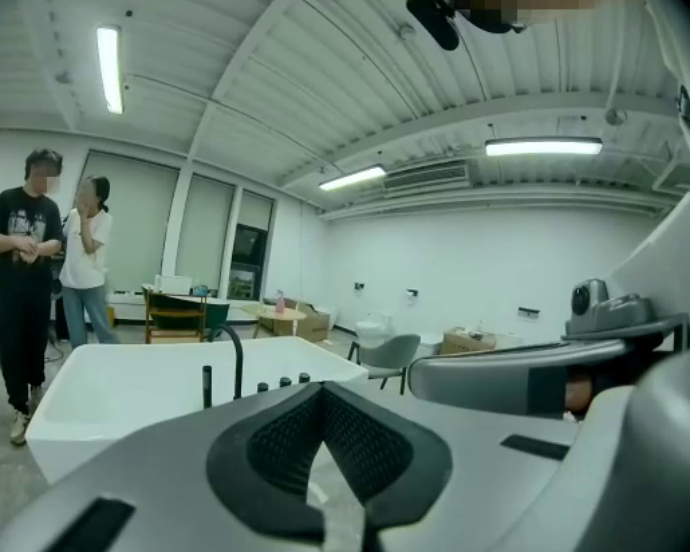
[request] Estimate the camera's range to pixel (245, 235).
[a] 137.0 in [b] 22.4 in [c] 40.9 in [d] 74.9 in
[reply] a
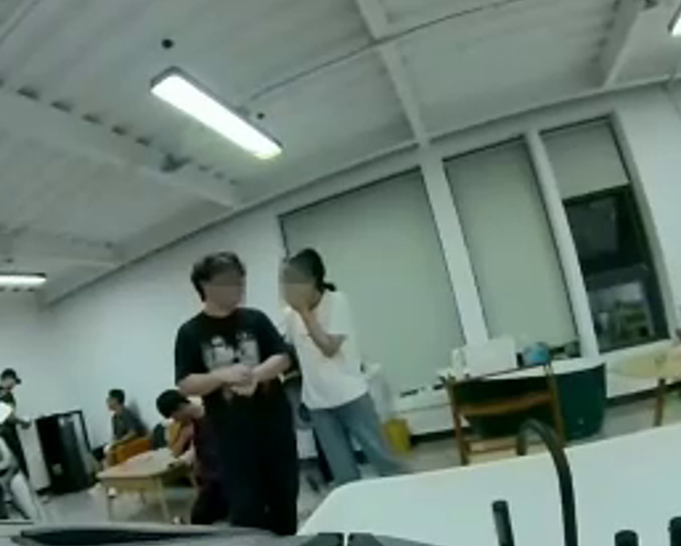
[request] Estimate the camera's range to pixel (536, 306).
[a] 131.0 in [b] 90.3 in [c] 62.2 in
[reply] a
